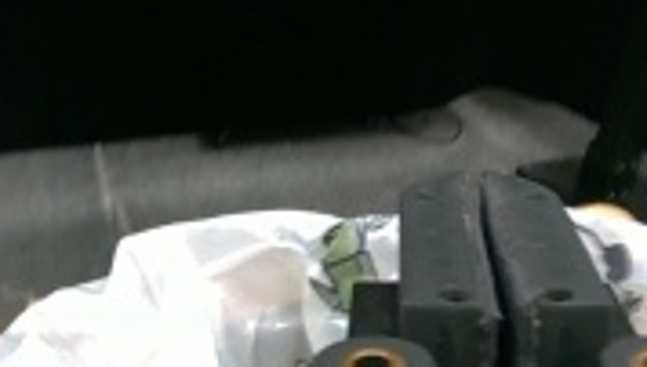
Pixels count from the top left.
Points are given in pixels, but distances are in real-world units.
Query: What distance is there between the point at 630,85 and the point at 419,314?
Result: About 1.65 meters.
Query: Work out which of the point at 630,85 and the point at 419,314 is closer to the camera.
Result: The point at 419,314.
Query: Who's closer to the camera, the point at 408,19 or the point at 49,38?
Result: The point at 49,38.
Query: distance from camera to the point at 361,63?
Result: About 1.60 meters.
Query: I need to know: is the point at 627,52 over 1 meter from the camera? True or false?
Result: True.
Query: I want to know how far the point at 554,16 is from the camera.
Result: About 1.64 meters.
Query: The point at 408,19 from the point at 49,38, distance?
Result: About 0.66 meters.
